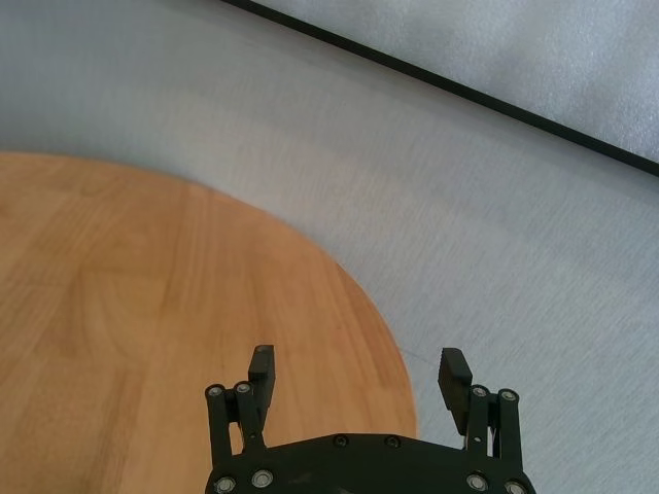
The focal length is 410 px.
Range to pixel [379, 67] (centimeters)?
~47.3 centimeters.
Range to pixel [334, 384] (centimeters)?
~34.7 centimeters.
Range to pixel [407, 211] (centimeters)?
~53.0 centimeters.
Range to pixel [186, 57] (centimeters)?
~53.1 centimeters.
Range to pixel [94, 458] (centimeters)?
~23.4 centimeters.
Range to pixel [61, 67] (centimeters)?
~58.9 centimeters.
